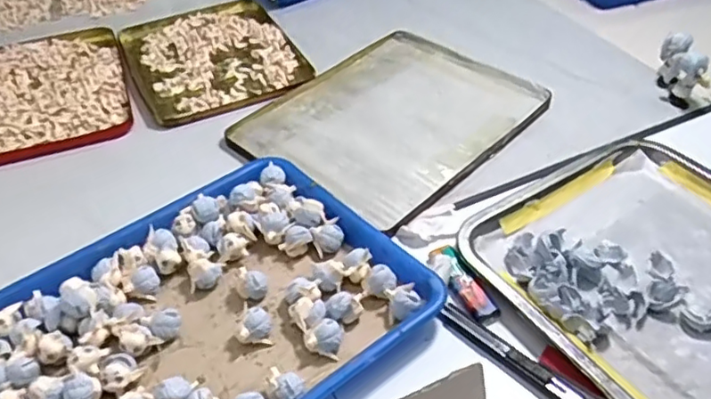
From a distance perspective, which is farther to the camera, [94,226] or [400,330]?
[94,226]

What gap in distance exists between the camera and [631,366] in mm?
441

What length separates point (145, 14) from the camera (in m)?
0.877

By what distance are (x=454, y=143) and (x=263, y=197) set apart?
0.206 meters

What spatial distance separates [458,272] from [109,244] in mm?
297

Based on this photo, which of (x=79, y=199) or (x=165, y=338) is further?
(x=79, y=199)

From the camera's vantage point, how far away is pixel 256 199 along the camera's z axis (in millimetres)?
549

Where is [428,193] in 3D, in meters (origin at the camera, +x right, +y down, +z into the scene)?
(0.069, -0.005, 0.579)

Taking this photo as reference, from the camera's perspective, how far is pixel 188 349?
0.467 m

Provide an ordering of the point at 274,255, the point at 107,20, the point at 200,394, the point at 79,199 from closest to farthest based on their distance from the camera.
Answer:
the point at 200,394, the point at 274,255, the point at 79,199, the point at 107,20

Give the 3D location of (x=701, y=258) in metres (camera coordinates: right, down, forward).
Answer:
(0.277, 0.047, 0.490)

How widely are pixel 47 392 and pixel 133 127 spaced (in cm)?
32.9

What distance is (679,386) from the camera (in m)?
0.425

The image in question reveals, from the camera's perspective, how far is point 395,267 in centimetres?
50.3

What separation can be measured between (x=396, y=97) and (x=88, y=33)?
42.5 centimetres

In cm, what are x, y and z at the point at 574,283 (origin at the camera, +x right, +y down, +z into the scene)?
(17.3, 6.7, 48.4)

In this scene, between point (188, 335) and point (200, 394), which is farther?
point (188, 335)

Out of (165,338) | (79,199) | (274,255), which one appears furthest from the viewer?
(79,199)

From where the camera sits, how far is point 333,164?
0.616 metres

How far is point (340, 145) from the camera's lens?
63.7 centimetres

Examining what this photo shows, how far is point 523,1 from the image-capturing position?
72.4 centimetres

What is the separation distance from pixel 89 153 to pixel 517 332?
18.08 inches

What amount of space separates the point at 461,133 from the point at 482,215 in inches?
4.69
